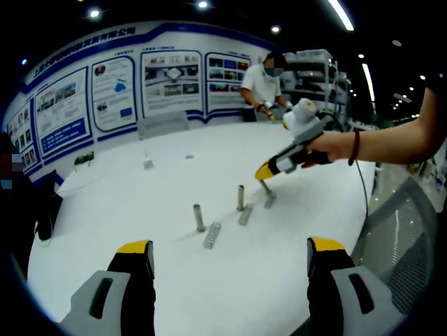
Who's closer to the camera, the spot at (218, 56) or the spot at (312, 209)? the spot at (312, 209)
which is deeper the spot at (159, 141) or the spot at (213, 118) the spot at (213, 118)
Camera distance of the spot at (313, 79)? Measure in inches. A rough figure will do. 109 inches
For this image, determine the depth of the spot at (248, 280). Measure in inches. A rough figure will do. 7 inches
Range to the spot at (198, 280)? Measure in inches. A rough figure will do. 7 inches
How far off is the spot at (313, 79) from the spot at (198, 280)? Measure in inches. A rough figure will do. 167 inches
